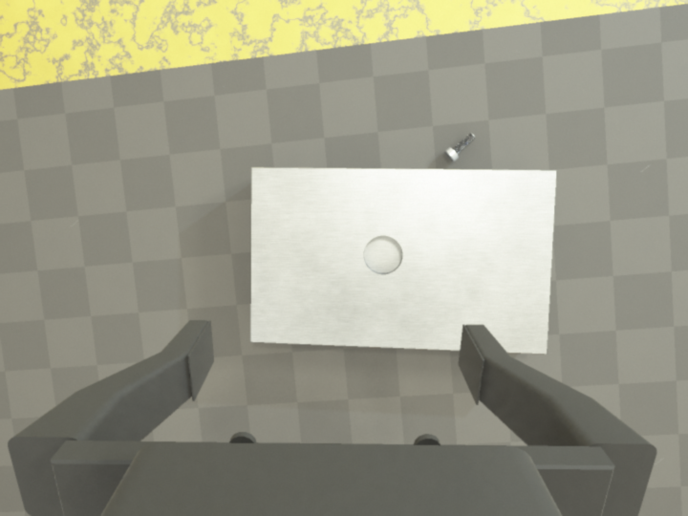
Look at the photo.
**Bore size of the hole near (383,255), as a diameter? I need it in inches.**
1 inch

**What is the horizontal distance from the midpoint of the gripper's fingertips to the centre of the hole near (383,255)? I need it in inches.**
1 inch

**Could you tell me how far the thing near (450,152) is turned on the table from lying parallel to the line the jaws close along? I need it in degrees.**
43°

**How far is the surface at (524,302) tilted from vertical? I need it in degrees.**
90°

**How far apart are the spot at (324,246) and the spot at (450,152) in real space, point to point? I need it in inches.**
5 inches

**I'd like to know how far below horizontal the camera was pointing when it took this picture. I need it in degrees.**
84°

